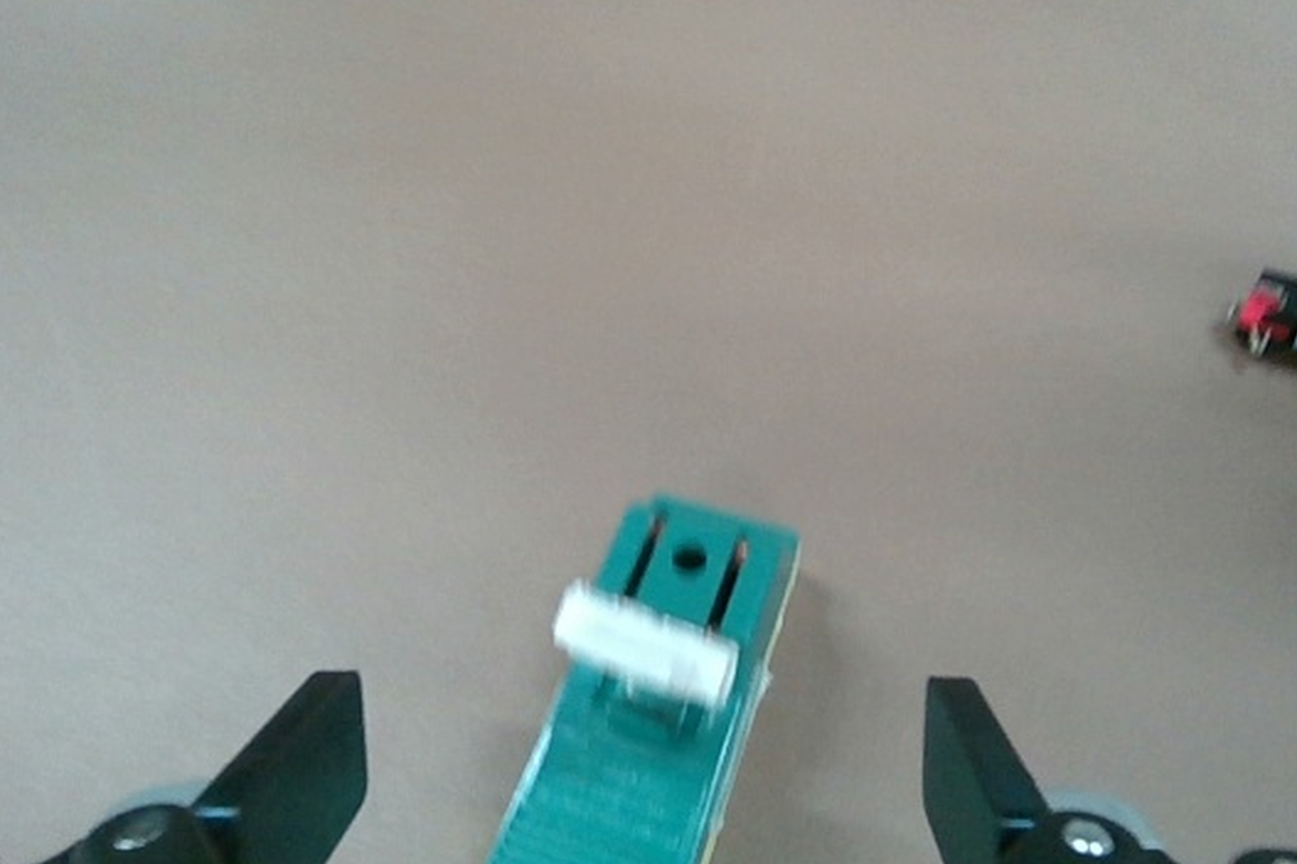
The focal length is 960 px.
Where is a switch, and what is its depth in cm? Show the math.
Position in the image: (628, 801)
Opposite edges: (549, 715), (735, 772)
Span in pixels = sqrt((735 - 549)^2 + (772 - 715)^2) = 195 px
Physical span ≈ 4.5 cm
Distance = focal length * physical span / span in pixels = 960 * 4.5 / 195 = 22.2 cm
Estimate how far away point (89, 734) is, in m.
0.253
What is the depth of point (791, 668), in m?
0.263
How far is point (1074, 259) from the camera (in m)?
0.365
